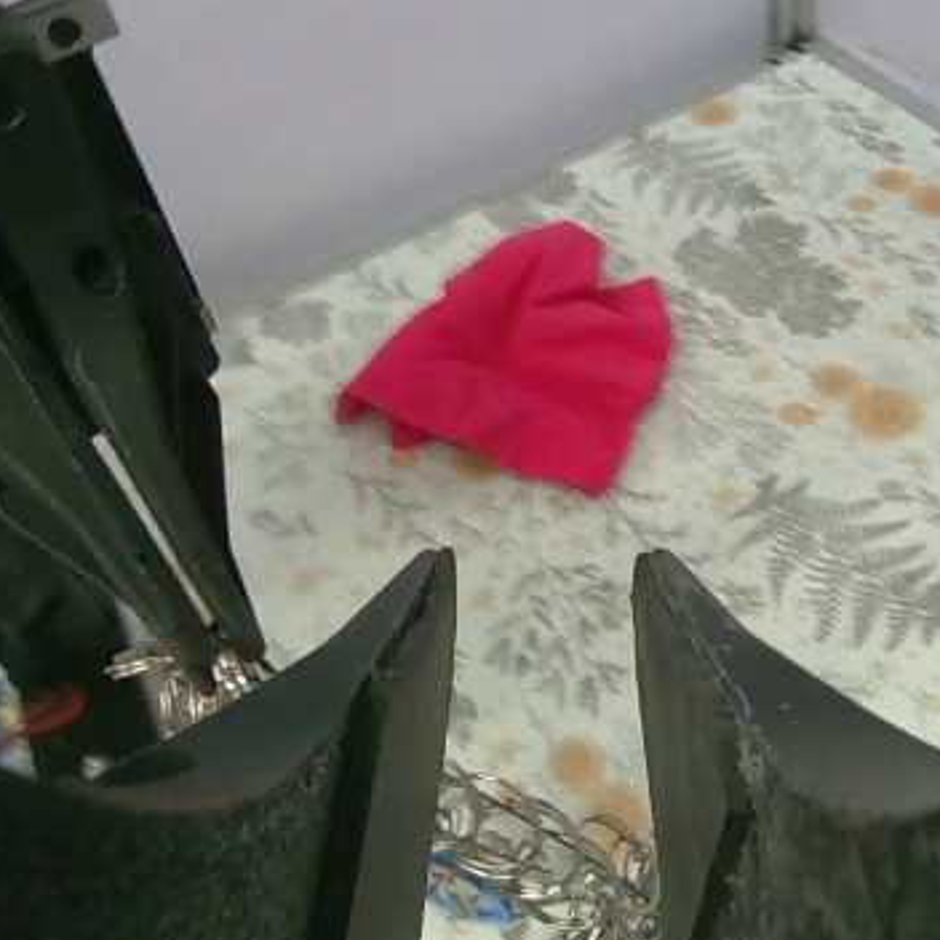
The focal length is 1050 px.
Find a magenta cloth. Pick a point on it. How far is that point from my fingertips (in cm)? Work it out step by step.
Where the fingertips would meet: pixel (546, 567), depth ≈ 14.9 cm
Magenta cloth: pixel (522, 351), depth ≈ 69.8 cm
Forward = object depth − fingertip depth = 69.8 − 14.9 = 54.9 cm
Right of the fingertips ≈ -1.9 cm
Down from the fingertips ≈ -7.5 cm
Straight-line distance = √(forward² + right² + down²) = √(54.9² + (-1.9)² + (-7.5)²) = 55.4 cm
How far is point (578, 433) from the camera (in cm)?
67.0
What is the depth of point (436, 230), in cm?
86.1
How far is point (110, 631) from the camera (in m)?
0.62
